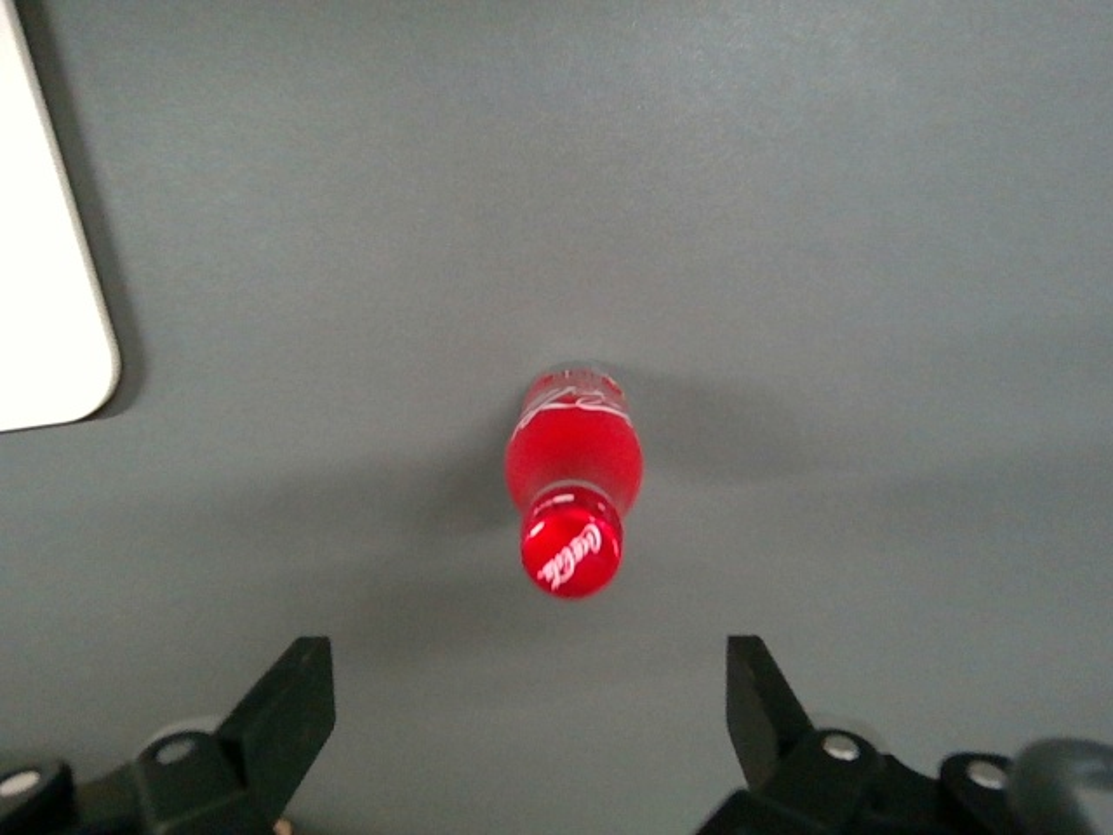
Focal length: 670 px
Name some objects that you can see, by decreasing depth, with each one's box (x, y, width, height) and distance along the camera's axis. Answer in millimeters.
white rectangular board: [0, 0, 118, 431], 334 mm
red bottle: [506, 367, 137, 231], 234 mm

